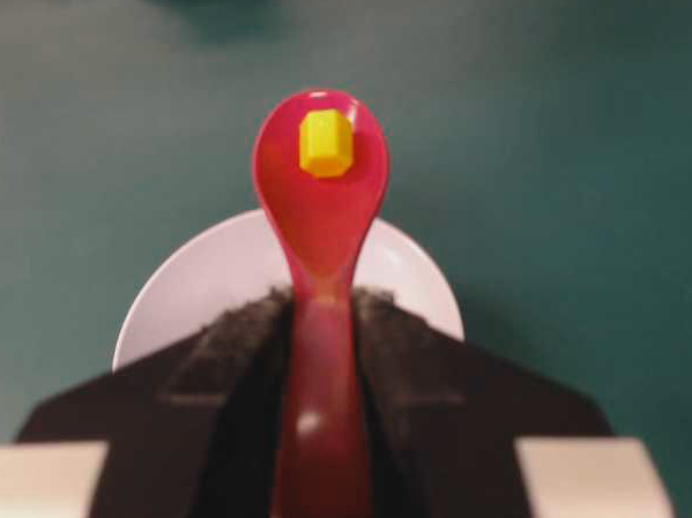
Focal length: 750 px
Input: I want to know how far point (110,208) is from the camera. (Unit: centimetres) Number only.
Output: 46.8
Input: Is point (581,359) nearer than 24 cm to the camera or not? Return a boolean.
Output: False
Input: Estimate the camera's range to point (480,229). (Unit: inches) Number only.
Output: 16.9
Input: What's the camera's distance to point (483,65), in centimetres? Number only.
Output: 50.4
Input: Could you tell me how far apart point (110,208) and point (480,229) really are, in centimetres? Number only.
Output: 22.7
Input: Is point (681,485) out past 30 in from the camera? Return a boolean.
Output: False
